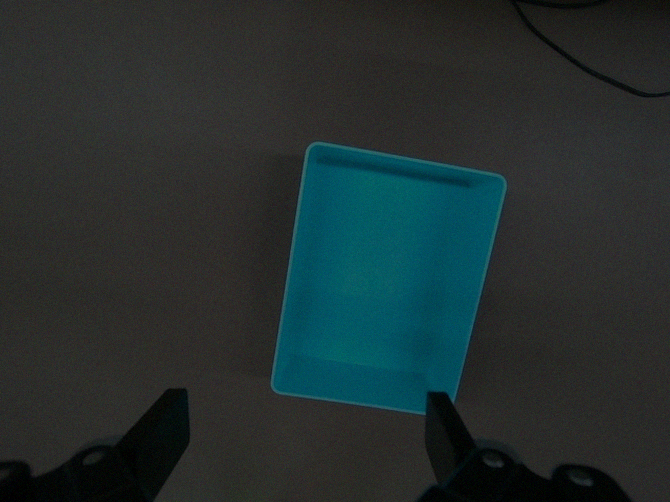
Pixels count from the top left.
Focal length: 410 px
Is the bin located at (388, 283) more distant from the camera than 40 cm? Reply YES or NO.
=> YES
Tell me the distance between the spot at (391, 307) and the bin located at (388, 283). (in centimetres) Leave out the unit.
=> 3.6
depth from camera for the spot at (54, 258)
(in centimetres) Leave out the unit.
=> 58.2
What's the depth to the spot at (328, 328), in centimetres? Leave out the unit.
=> 60.3
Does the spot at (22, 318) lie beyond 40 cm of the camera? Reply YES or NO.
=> YES
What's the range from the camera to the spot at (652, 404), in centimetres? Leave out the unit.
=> 63.4
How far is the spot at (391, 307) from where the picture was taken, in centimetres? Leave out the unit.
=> 59.8
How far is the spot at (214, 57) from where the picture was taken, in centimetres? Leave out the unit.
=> 53.8
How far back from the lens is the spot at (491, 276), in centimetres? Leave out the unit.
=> 59.5
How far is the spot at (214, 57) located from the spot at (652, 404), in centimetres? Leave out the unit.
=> 83.7
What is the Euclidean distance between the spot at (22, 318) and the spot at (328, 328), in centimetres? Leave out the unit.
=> 45.6
